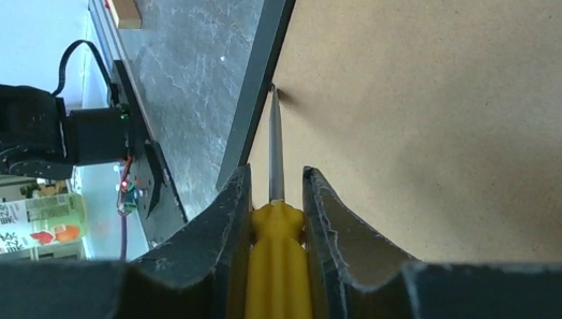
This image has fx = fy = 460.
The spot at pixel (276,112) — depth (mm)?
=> The depth is 204 millimeters.
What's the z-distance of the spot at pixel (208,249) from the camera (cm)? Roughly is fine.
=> Somewhere near 8 centimeters.
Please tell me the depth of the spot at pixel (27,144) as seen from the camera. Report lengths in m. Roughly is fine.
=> I'd estimate 0.43 meters.
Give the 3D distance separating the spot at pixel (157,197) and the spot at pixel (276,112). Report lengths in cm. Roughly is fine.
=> Around 30 centimeters, point to point.
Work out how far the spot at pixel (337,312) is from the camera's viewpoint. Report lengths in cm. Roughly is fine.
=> 6 centimeters from the camera.
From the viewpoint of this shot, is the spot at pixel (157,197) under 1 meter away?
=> yep
